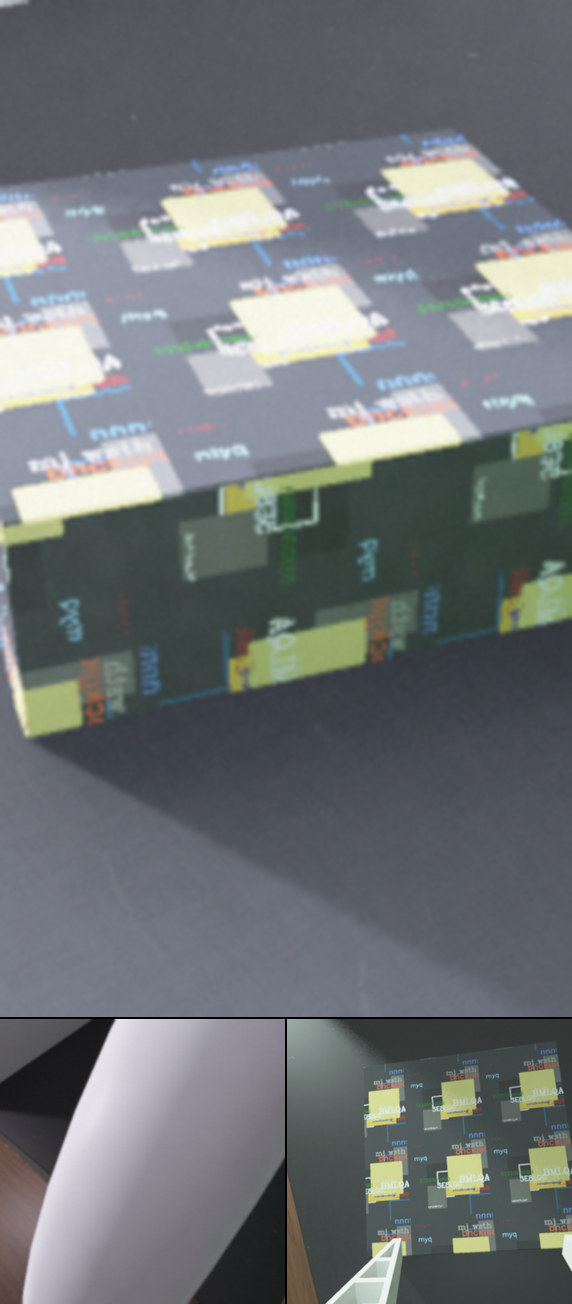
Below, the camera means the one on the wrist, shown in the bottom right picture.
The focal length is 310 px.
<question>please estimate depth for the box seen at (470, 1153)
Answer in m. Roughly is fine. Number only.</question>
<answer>0.30</answer>
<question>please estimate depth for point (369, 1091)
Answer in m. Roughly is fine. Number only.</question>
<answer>0.33</answer>
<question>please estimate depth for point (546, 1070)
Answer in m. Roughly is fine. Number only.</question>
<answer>0.30</answer>
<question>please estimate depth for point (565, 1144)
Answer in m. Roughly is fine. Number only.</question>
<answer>0.29</answer>
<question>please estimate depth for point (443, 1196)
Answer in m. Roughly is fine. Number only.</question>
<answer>0.30</answer>
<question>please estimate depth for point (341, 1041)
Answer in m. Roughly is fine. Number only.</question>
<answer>0.43</answer>
